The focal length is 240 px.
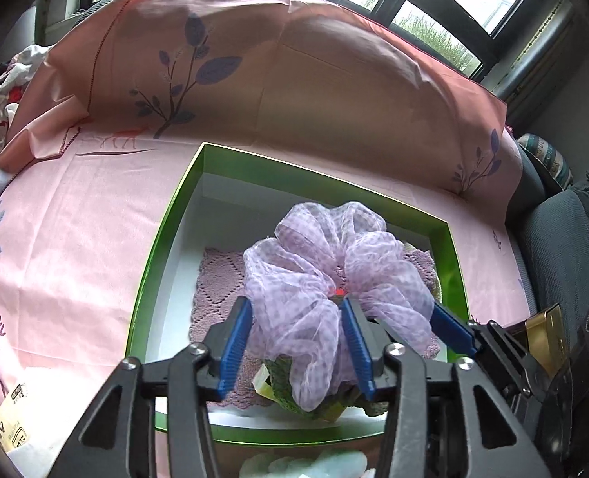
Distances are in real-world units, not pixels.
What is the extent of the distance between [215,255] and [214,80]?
24.4cm

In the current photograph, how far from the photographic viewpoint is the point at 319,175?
0.200 m

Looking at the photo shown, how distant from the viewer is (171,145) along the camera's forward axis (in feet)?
0.825

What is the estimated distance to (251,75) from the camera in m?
0.269

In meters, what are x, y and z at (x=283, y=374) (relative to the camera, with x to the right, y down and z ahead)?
(-0.006, 0.074, 0.116)

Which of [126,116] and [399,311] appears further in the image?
[126,116]

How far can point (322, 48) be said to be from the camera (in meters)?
0.258

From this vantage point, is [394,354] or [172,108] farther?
[172,108]

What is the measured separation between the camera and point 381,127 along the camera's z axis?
0.348m

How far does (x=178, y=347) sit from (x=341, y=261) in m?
0.142

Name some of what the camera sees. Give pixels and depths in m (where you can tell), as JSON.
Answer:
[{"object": "green box", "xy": [162, 240], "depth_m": 0.136}, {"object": "pale blue plush toy", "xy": [303, 475]}, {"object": "gold tin", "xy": [542, 340]}, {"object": "mauve knitted cloth", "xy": [217, 284], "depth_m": 0.189}, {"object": "lilac gauze scrunchie", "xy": [334, 284], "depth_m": 0.119}, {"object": "pink sheet", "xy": [76, 229]}]

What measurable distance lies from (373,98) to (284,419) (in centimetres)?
41.9

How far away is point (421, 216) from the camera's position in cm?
23.2

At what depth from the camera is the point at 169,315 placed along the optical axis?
0.555 feet

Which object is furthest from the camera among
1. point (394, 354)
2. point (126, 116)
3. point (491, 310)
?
point (491, 310)

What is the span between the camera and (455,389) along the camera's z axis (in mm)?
55

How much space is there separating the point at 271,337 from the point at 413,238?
0.215m

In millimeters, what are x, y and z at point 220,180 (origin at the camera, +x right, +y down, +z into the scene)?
(-69, -54, 210)
